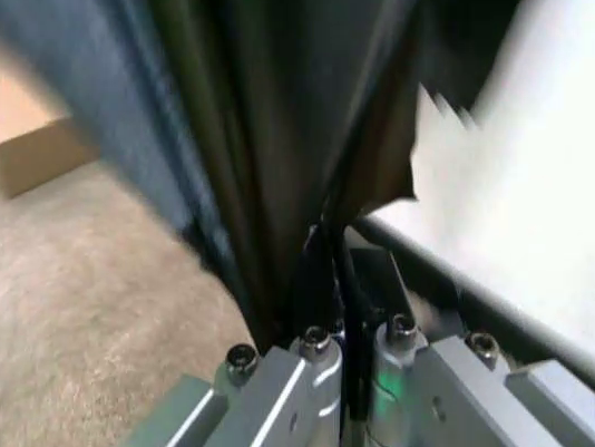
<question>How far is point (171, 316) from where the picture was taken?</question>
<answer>38.0 centimetres</answer>
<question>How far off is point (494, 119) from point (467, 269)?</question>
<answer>13.3 centimetres</answer>
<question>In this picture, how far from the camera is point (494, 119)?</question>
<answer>37.0 centimetres</answer>
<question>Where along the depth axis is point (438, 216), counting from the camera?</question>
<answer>43.0 centimetres</answer>
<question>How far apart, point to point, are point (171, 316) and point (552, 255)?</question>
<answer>40.3 centimetres</answer>
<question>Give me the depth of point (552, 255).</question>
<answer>37.5 centimetres</answer>
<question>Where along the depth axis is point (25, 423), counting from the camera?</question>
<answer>28.0 centimetres</answer>
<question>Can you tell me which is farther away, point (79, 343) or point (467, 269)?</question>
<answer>Point (467, 269)</answer>
